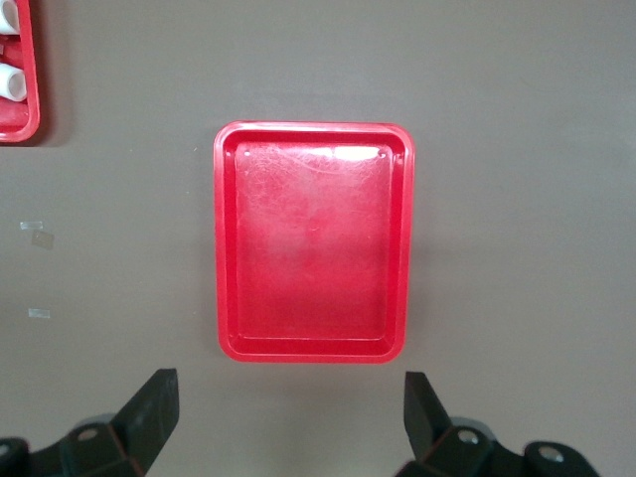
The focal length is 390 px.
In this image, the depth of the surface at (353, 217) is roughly 54.3 cm.
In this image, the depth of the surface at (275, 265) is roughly 55.4 cm.
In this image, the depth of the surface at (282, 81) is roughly 51.5 cm.
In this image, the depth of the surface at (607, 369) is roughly 58.3 cm.
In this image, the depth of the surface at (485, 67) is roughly 51.4 cm.
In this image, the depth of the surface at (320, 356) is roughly 54.4 cm.
